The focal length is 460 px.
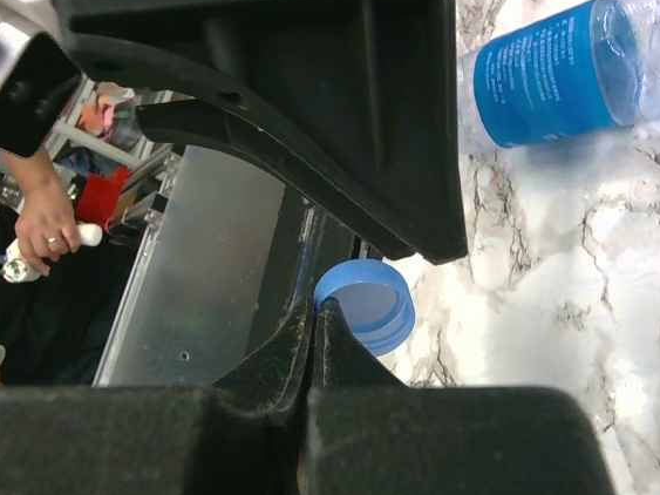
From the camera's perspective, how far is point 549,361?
0.754 ft

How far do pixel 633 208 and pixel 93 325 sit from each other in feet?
3.091

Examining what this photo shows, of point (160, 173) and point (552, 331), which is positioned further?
point (160, 173)

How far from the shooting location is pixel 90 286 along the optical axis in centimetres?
93.6

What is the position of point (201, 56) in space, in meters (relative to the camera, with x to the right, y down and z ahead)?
(-0.033, -0.049, 0.119)

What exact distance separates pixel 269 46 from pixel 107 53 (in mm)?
40

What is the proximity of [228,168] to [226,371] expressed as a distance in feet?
1.026

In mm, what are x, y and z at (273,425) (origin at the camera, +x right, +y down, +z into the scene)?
(-6, 20, 52)

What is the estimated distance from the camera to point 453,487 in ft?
0.097

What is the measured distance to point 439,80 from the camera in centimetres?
12.7

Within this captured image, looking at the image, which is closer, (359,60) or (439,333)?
(359,60)

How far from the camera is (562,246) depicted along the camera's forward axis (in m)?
0.247

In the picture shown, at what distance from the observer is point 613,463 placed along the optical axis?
19.4cm

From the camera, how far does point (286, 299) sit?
1.380 feet

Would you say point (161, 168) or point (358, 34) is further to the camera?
point (161, 168)

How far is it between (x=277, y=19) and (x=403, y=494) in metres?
0.117

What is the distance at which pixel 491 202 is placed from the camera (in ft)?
0.962

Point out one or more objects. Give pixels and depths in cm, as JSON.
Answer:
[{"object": "small blue bottle cap", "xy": [372, 305], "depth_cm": 14.5}]
